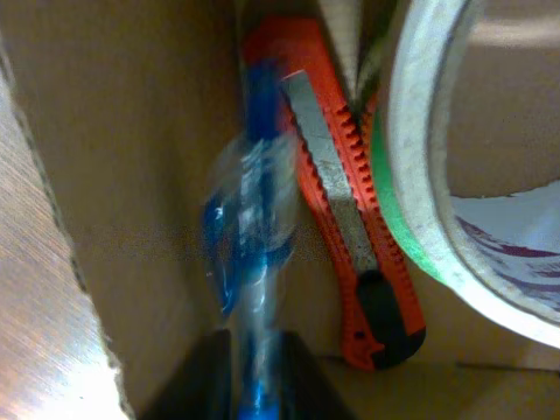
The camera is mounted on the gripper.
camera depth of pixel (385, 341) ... 169 mm.
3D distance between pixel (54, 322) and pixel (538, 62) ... 240 mm.
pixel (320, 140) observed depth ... 131 mm.
